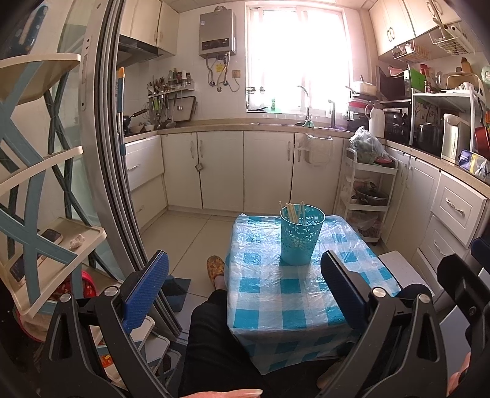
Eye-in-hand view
(1) Which is at less depth: the dark-clothed leg or the teal perforated holder?
Solution: The dark-clothed leg.
(2) Give your best guess for how wide the teal perforated holder is.
Solution: 11.1cm.
(3) which of the small worktop and the white trolley does the camera see from farther away
Solution: The white trolley.
